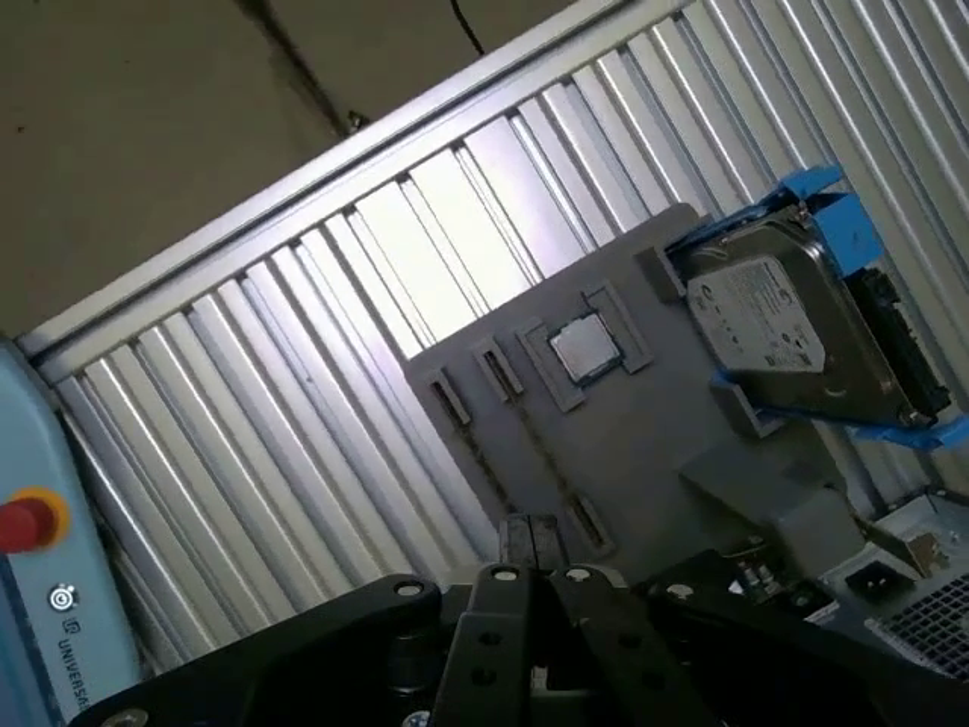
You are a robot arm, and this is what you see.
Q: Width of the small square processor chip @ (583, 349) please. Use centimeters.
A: 3.2
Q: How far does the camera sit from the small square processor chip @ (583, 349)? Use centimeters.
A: 35.7
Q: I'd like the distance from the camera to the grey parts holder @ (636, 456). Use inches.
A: 14.6
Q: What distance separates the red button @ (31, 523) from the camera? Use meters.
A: 0.327
